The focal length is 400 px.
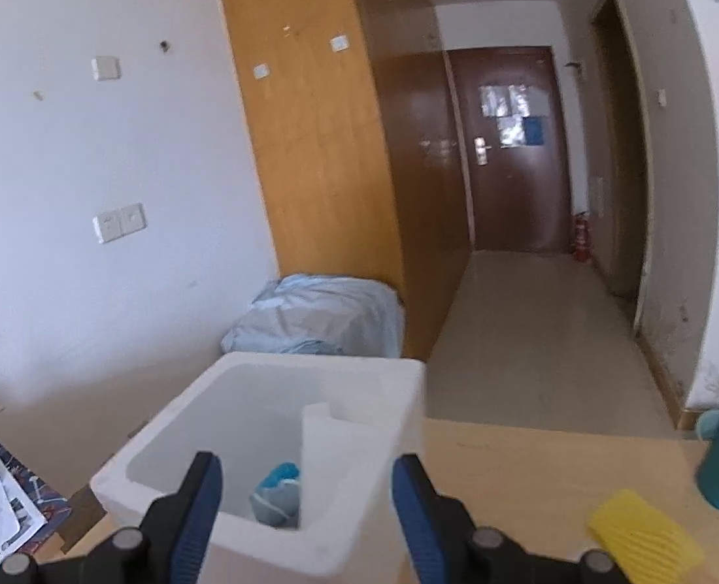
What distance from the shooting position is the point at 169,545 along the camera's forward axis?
0.062m

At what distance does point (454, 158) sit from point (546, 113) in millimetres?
1153

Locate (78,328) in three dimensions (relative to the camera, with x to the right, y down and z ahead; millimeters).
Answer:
(-748, 72, 880)

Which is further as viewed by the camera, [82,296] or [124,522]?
[82,296]

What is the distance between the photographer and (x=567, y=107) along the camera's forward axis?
3040 mm

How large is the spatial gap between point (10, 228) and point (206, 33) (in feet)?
3.654

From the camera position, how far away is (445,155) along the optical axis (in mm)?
2660

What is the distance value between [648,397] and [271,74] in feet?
7.002

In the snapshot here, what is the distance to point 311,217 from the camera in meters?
1.643

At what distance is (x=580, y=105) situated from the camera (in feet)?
9.475

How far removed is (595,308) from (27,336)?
2.923 meters

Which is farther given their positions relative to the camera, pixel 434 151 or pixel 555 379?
pixel 434 151

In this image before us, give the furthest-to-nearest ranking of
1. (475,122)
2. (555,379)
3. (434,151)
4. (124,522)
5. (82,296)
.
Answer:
(475,122)
(434,151)
(555,379)
(82,296)
(124,522)

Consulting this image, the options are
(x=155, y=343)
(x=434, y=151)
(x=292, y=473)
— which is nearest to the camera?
(x=292, y=473)

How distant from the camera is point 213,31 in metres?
1.346

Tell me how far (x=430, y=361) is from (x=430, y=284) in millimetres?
397

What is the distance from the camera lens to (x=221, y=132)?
1.433 meters

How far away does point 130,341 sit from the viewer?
1046mm

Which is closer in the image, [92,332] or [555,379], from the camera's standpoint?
[92,332]

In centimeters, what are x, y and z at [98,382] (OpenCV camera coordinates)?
(-72.8, 23.3, 92.9)

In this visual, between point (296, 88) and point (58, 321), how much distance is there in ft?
3.949

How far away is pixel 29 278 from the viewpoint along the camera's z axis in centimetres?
74.6

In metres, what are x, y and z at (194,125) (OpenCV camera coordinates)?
(-0.571, -0.632, 1.290)
